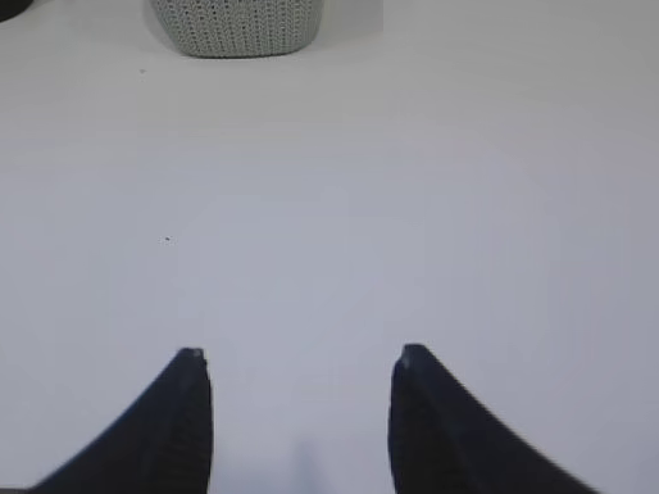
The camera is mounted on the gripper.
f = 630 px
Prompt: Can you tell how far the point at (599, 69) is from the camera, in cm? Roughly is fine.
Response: approx. 51 centimeters

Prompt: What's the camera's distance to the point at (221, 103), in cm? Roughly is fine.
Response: approx. 49 centimeters

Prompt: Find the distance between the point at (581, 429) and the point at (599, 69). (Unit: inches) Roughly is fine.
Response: approx. 12 inches

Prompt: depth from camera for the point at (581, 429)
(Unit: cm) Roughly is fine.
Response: approx. 34 centimeters

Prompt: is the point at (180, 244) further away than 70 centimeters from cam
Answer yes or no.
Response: no

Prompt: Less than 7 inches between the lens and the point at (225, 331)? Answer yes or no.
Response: no

